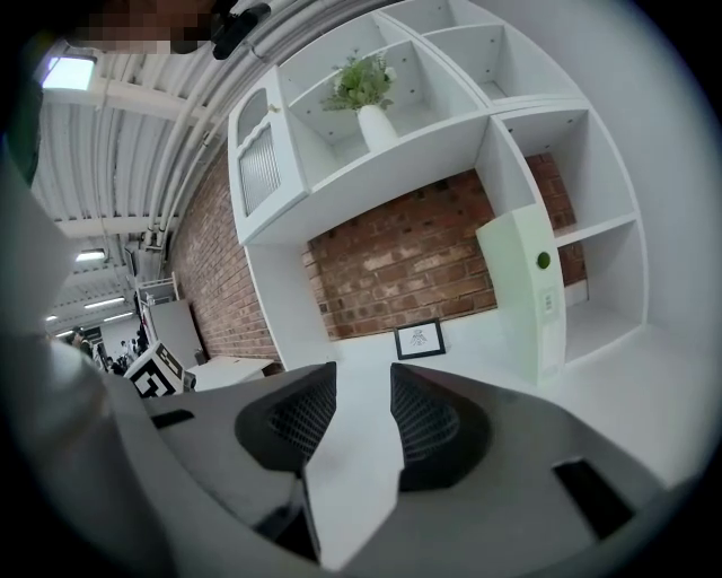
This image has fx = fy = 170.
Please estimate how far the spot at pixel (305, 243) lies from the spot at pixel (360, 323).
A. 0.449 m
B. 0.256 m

A

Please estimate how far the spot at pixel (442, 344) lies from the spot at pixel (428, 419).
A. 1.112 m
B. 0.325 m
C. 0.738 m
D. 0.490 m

D

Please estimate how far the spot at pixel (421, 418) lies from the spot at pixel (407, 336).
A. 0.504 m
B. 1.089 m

A

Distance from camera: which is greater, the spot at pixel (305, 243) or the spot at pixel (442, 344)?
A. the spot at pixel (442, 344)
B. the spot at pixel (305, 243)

B

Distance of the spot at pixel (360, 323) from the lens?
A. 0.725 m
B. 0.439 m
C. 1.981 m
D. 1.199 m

A

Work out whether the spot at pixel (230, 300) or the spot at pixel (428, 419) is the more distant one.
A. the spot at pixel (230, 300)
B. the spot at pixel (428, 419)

A

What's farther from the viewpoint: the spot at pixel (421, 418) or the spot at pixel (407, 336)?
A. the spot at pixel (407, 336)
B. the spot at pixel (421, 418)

A

